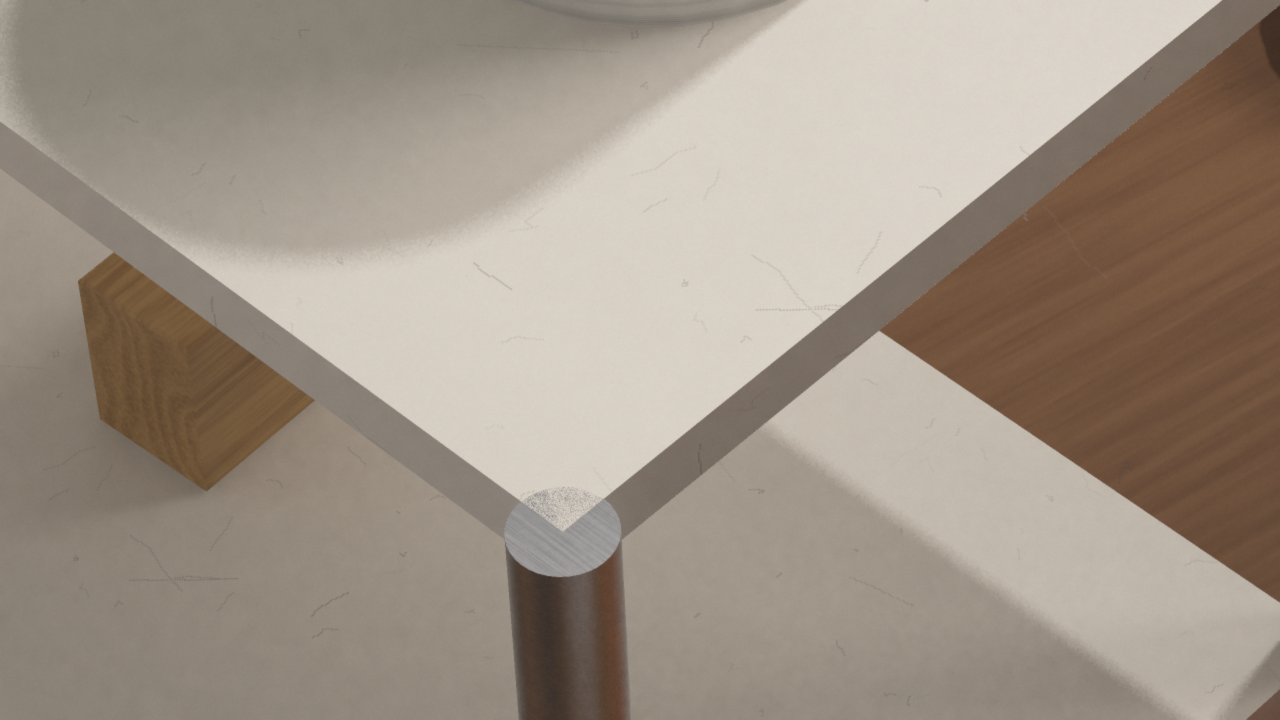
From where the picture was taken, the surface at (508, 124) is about eight hundred seventy-two millimetres away.
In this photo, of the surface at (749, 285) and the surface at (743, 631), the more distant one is the surface at (743, 631).
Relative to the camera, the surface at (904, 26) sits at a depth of eight hundred eighty-four millimetres.
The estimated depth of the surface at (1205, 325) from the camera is one thousand one hundred thirty-five millimetres.
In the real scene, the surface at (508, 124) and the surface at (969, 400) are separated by two hundred fifty-four millimetres, point to point.
